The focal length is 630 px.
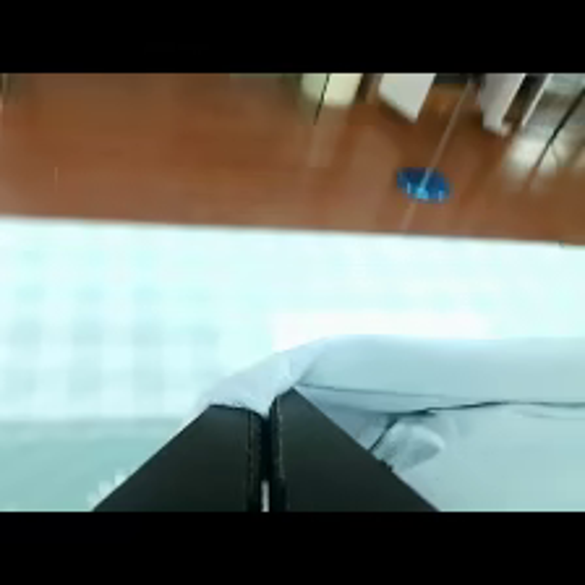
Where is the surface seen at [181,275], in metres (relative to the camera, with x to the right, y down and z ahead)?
(-0.129, -0.039, 0.893)

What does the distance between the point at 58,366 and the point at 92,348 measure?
0.155 feet

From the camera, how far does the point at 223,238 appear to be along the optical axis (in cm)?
95.9

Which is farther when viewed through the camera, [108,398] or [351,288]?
[351,288]

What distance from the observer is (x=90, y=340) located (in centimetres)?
78.5

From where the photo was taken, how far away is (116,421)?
71.3 centimetres

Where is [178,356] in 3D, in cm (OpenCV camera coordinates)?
(-11.9, 6.8, 79.6)

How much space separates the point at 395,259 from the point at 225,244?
27.3 cm

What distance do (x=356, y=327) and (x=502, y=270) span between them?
31.6cm

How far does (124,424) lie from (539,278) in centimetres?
72.2

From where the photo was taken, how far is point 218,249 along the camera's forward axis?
3.088ft

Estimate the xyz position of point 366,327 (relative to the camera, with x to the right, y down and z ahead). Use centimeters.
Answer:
(13.4, 3.6, 89.5)

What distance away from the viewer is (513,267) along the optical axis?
1.051 metres

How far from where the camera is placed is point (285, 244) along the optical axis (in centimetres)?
97.9

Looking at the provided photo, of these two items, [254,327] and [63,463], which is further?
[254,327]

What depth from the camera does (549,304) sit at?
1.006 m

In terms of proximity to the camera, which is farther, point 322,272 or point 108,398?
point 322,272

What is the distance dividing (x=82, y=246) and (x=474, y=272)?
2.010 feet

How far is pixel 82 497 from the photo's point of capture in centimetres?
64.5

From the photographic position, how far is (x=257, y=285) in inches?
35.78

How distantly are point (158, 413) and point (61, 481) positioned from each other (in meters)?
0.130
